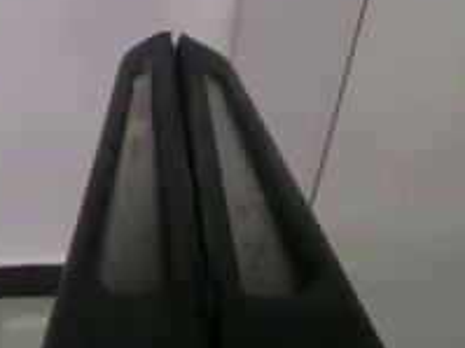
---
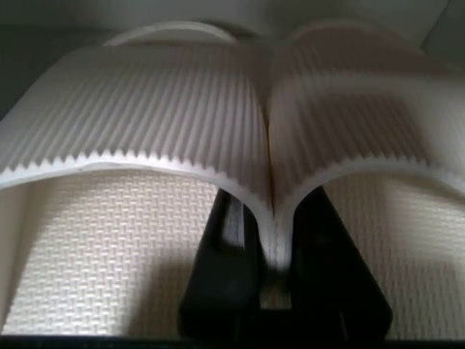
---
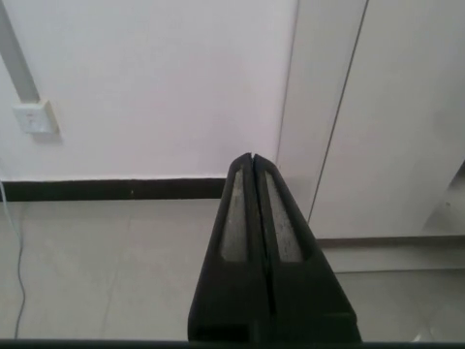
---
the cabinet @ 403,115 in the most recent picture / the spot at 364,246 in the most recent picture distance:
45 centimeters
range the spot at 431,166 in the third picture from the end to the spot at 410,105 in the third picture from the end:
8 centimeters
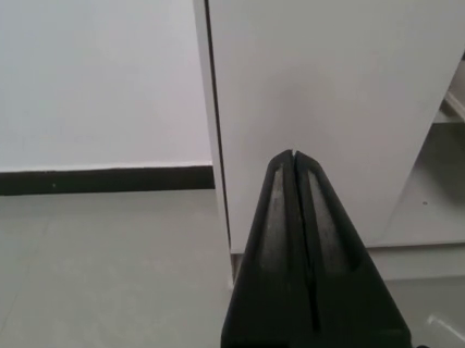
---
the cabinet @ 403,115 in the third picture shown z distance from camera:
51 centimeters
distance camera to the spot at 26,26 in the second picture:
20 centimeters
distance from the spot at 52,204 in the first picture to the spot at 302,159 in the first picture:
48 centimeters
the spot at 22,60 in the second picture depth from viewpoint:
19 centimeters
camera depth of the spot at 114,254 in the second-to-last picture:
80 centimeters
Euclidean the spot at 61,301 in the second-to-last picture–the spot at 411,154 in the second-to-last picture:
81 centimeters
